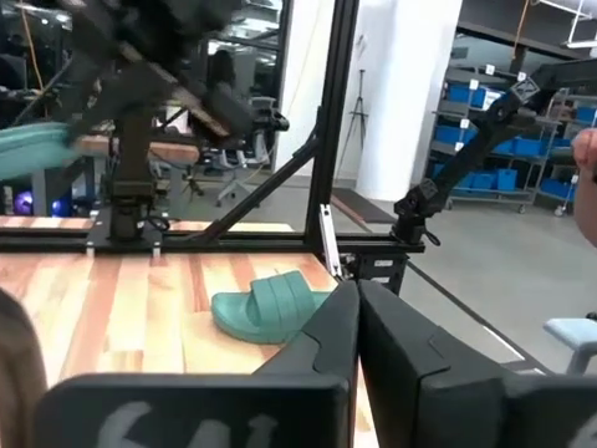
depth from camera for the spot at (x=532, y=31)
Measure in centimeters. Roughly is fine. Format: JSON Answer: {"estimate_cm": 509}
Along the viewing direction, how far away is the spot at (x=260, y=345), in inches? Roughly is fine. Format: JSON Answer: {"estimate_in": 21}
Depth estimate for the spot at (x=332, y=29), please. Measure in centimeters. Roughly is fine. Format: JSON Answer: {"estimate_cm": 74}
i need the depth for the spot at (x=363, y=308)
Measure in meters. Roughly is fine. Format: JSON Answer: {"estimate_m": 0.08}
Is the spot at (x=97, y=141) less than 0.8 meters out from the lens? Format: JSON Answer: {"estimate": false}
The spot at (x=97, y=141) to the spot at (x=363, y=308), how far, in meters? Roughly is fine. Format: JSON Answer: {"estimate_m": 2.08}
